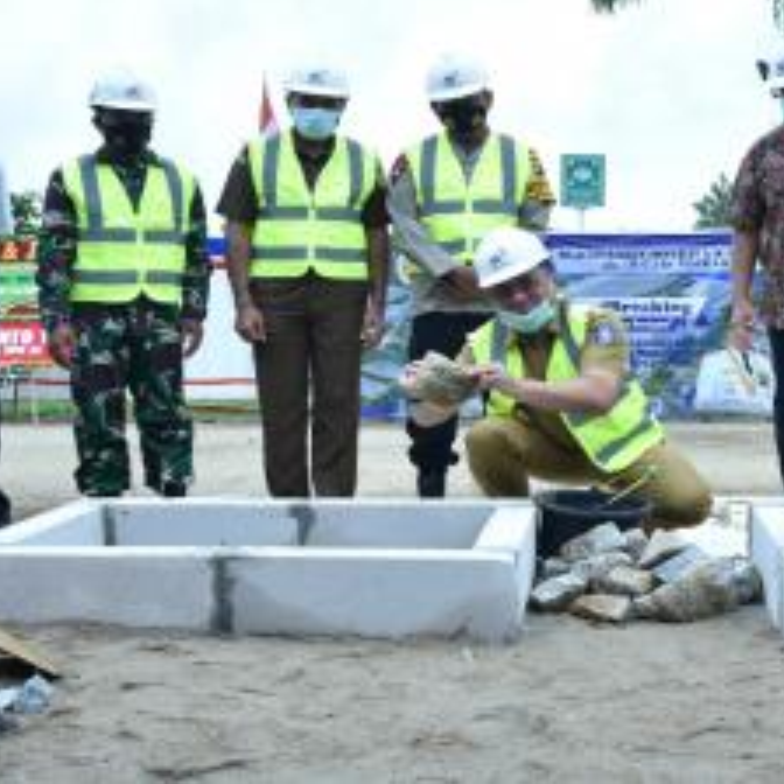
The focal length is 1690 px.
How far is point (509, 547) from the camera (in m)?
5.39
